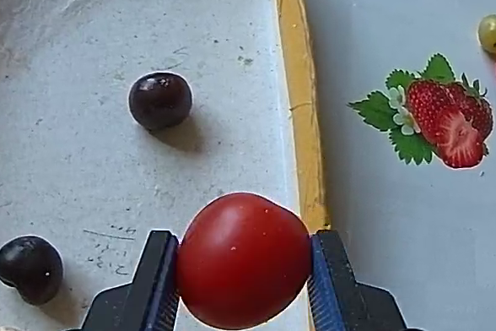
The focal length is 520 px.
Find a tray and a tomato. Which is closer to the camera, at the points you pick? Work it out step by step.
Tray: at (306, 98), depth ≈ 22.4 cm
Tomato: at (242, 272), depth ≈ 10.6 cm
Depths: 10.6 < 22.4
Closer: tomato
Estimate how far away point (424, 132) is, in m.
0.27
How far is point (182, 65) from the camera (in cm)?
25.8
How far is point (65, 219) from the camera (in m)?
0.21
